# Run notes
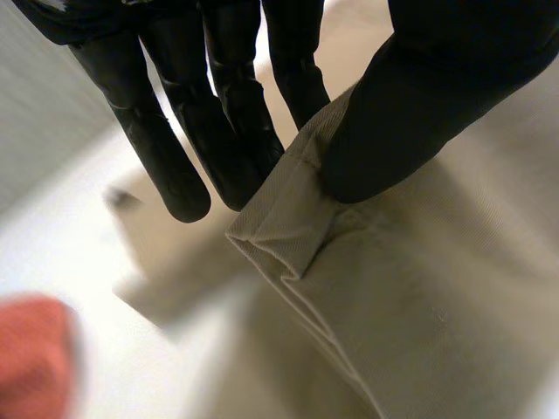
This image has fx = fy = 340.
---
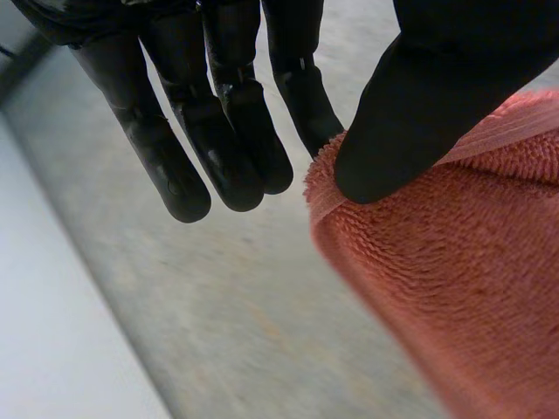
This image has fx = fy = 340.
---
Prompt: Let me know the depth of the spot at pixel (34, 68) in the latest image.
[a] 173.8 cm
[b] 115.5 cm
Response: b

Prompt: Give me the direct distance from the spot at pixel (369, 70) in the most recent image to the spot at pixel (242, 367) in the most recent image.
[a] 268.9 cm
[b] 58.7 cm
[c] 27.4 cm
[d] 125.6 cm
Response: b

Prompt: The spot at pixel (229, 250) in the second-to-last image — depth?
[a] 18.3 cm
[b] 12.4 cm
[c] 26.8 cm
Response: c

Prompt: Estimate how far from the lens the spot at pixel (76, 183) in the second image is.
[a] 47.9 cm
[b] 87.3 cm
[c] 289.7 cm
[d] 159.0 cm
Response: b

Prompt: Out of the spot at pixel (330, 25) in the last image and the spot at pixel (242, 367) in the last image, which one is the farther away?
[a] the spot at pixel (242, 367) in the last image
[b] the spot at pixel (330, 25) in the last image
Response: b

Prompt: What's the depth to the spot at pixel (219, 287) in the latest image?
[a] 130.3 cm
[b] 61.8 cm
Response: b

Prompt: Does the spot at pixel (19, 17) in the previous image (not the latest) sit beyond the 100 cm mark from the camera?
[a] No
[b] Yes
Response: a

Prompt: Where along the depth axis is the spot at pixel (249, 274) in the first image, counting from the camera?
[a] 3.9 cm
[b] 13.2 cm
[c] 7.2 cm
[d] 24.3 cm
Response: d

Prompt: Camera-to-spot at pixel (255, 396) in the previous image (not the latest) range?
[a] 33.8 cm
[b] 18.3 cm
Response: b

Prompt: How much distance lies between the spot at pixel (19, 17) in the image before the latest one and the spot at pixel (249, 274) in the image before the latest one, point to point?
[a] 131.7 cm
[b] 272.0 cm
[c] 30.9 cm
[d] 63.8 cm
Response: d

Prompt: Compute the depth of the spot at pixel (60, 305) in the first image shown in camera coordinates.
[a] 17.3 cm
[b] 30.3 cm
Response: b

